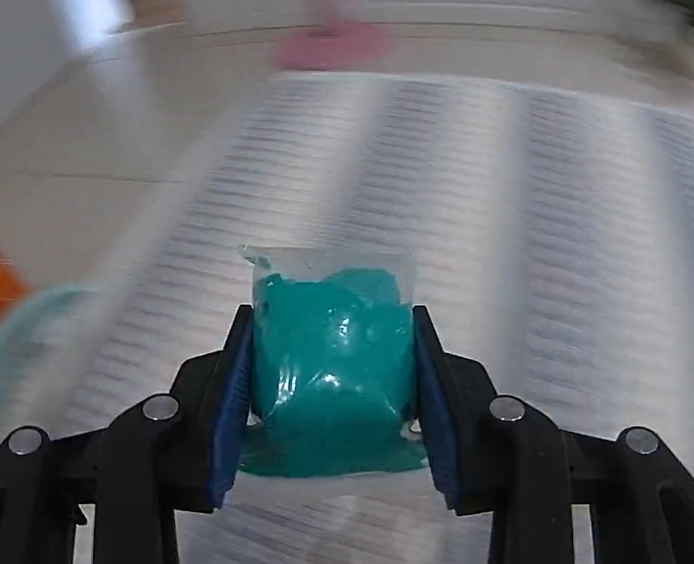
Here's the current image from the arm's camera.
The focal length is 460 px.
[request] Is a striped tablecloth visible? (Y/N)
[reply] Y
